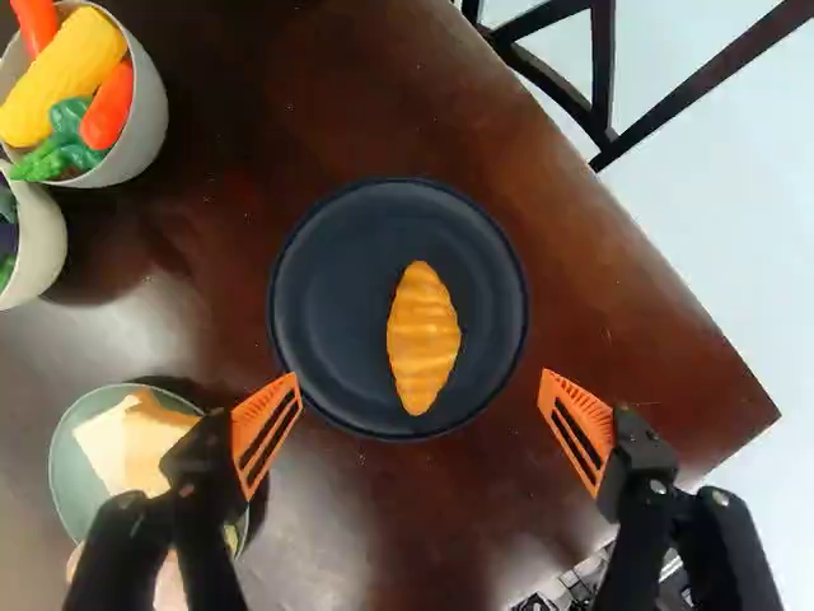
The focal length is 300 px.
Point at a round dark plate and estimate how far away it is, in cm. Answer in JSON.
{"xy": [332, 307], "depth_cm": 31.4}
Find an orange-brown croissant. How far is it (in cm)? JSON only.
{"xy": [422, 336], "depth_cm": 26.6}
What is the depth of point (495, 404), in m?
0.314
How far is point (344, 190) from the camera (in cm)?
29.2
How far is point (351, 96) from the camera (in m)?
0.301
